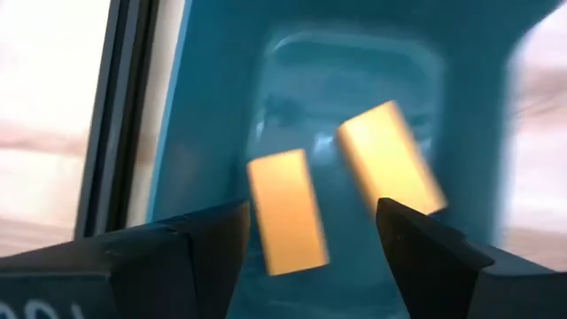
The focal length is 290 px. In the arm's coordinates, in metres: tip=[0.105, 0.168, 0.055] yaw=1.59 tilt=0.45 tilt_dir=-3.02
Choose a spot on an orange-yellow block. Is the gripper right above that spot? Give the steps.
Orange-yellow block: pixel (294, 245)
Where the gripper would land: (310, 208)
Error right in the image ≈ -0.007 m
Error up in the image ≈ -0.017 m
Image right, in the arm's axes = (cos(yaw), sin(yaw)) = (cos(1.59), sin(1.59)) = (-0.019, 1.000)
Image up, in the arm's axes = (-sin(yaw), cos(yaw)) = (-1.000, -0.019)
Move = error right × image right + error up × image up = -0.007 × (-0.019, 1.000) + (-0.017) × (-1.000, -0.019) = (0.017, -0.007) m
Target = tip + move = (0.105, 0.168) + (0.017, -0.007) = (0.122, 0.161) m
Distance to move = √(0.017² + (-0.007)²) = 0.018 m
Lined up (within 0.02 m)? 0.018 < 0.02, so yes
